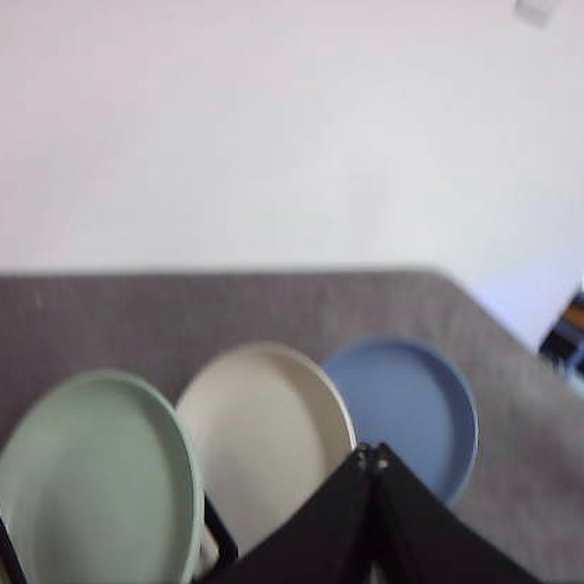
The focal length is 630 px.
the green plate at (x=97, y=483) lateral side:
Left.
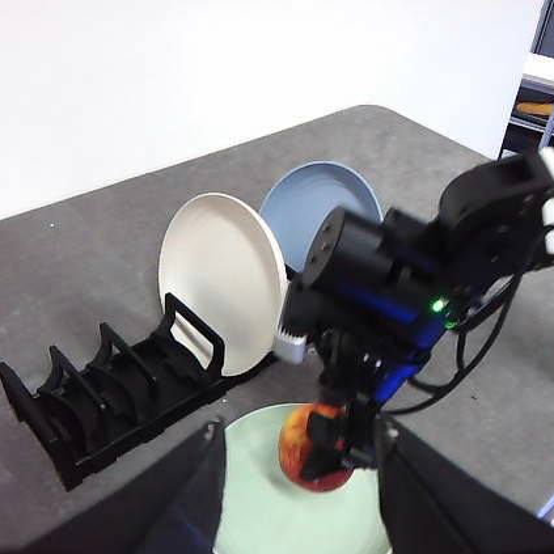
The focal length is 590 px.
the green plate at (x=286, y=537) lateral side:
Left.
